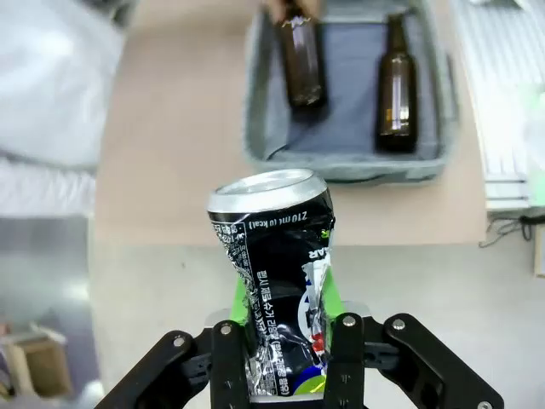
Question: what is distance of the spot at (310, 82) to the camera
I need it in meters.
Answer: 0.355 m

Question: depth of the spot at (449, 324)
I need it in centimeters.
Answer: 103.2 cm

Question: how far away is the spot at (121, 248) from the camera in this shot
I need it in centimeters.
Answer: 155.9 cm

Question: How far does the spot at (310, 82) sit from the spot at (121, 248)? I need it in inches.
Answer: 60.5 in

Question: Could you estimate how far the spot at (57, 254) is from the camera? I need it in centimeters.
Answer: 173.7 cm

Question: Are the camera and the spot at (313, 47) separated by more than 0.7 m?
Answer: no

